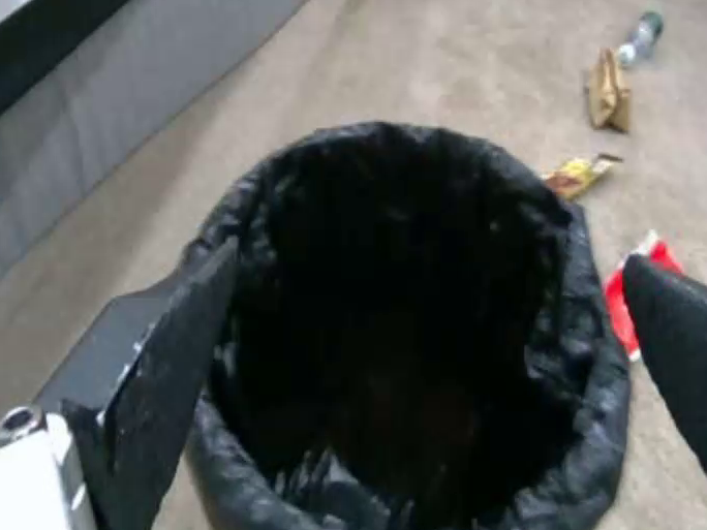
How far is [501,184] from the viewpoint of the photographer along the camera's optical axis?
0.366 meters

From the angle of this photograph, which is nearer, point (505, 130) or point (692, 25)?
point (505, 130)

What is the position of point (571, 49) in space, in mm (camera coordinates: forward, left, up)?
(1121, -499, 370)

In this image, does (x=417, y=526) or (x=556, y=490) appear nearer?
(x=556, y=490)

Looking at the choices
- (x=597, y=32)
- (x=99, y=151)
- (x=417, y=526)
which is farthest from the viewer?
(x=597, y=32)

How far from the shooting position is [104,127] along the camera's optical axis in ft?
2.473

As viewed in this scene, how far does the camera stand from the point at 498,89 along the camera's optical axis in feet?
3.288

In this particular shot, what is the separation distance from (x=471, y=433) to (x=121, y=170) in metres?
0.622

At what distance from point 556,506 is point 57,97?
682 millimetres

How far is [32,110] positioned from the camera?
2.080 ft

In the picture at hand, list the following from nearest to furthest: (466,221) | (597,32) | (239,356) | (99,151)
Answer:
(239,356) → (466,221) → (99,151) → (597,32)

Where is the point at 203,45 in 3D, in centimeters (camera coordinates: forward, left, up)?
(89.6, 25.7, 28.4)

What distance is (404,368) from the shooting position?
48.1cm

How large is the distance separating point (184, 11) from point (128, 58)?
0.125m

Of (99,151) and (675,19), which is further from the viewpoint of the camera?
(675,19)

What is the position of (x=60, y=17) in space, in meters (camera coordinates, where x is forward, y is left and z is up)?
(0.579, 0.321, 0.205)

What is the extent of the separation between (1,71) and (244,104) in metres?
0.438

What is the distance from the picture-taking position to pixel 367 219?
0.405 meters

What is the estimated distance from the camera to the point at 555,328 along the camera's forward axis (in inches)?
12.88

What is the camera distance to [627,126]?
927 mm

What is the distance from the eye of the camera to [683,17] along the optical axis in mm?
1264

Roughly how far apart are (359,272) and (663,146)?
0.776 meters

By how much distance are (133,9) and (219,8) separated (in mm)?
195
